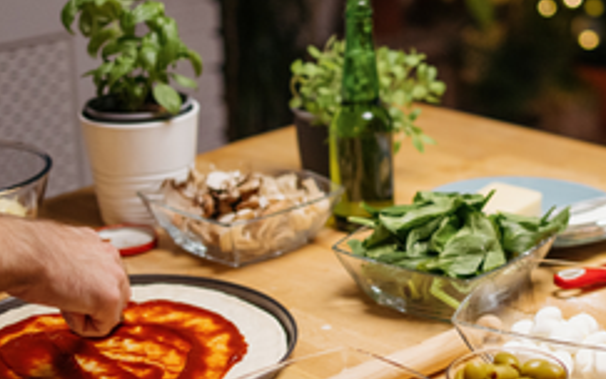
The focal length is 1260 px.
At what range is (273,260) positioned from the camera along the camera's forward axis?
5.62 feet

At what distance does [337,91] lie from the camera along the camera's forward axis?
1.90 metres

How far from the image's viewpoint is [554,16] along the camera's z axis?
492cm

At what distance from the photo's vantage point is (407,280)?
1487 mm

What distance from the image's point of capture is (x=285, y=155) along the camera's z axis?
2160mm

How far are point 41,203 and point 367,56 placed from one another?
534mm

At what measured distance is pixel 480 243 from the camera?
1.49 meters

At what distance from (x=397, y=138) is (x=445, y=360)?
2.76 ft

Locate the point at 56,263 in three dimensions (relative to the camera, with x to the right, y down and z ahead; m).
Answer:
(-0.23, 0.07, 1.24)

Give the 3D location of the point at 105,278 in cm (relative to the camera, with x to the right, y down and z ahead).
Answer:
(-19, 9, 127)

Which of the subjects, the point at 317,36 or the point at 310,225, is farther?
the point at 317,36

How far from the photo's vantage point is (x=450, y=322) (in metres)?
1.49

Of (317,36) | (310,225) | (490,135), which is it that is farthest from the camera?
(317,36)

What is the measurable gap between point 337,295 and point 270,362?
23 centimetres

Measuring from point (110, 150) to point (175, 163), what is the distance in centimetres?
9

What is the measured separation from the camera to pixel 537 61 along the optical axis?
4.76 meters

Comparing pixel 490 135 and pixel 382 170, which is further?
pixel 490 135

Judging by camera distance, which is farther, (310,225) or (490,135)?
(490,135)

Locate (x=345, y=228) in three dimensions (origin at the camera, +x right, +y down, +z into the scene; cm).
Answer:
(6, 6, 181)

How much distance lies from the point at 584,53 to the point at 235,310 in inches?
148

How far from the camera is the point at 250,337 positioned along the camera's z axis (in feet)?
4.76

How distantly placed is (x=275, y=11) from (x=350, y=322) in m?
2.48

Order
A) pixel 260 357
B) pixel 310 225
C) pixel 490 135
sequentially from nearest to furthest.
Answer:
pixel 260 357, pixel 310 225, pixel 490 135
